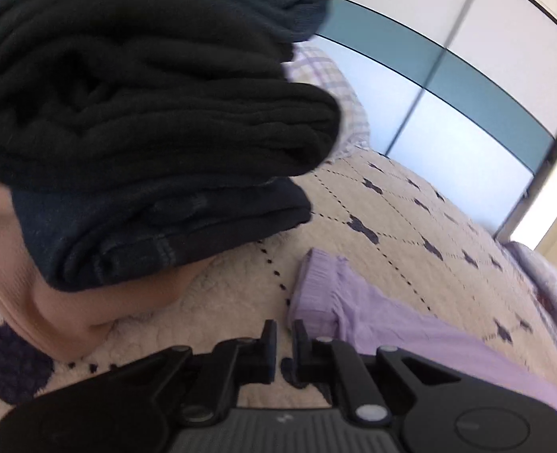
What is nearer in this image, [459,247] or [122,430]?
[122,430]

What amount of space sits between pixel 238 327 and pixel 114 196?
126 mm

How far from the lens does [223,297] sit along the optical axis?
0.208m

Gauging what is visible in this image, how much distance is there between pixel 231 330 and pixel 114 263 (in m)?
0.103

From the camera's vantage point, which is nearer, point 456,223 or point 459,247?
point 459,247

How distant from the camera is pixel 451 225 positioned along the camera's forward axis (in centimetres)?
80.4

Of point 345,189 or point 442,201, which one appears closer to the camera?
point 345,189

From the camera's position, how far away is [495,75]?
1.197 meters

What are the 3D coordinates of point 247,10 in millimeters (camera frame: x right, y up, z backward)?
(-18, 121, -134)

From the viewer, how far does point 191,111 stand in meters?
0.116

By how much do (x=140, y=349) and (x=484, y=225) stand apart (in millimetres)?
1921

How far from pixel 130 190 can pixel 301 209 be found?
18.4cm

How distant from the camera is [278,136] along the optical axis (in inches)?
6.53

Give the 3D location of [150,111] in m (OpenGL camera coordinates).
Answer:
(-0.050, 0.046, -0.104)

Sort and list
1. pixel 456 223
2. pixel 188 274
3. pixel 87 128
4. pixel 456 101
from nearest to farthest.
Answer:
pixel 87 128 < pixel 188 274 < pixel 456 223 < pixel 456 101

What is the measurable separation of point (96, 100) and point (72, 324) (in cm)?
10.2

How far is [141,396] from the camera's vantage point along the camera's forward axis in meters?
0.058

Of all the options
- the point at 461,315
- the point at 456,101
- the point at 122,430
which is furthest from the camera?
the point at 456,101

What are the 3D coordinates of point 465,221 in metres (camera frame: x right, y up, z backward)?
(0.734, 0.037, -1.013)

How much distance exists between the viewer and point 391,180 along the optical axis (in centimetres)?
86.3

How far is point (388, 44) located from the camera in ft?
4.547

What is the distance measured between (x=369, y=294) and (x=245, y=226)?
0.149 metres

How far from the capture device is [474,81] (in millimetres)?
1264
